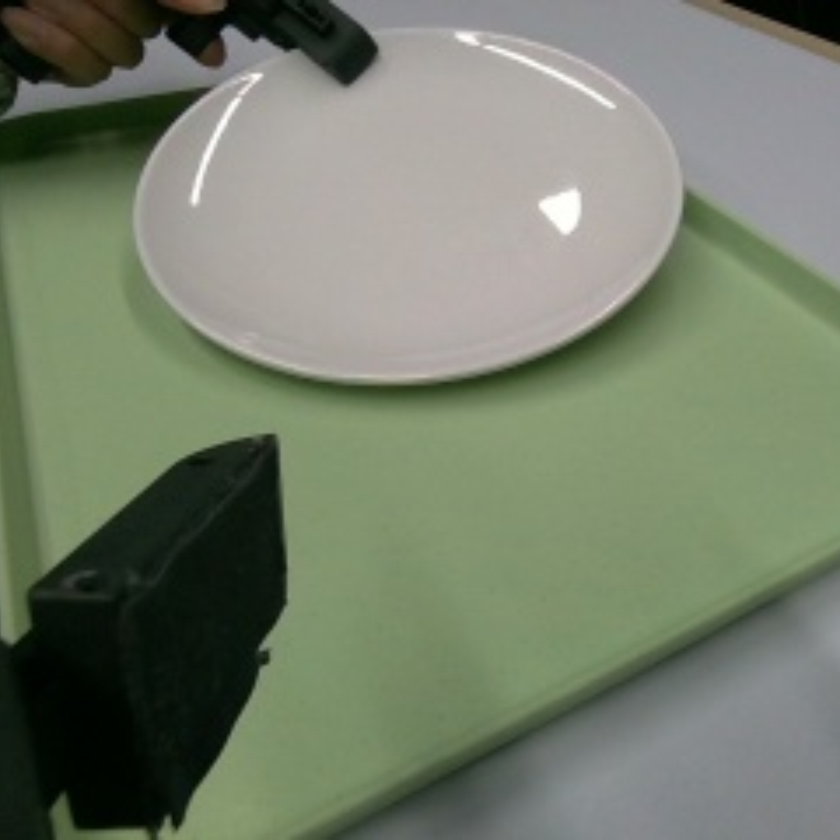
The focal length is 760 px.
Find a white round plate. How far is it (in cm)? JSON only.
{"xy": [411, 194], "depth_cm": 31.6}
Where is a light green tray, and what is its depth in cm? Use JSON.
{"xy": [551, 509], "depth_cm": 20.9}
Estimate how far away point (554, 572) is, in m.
0.194
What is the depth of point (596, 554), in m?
0.198
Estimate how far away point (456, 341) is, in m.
0.259
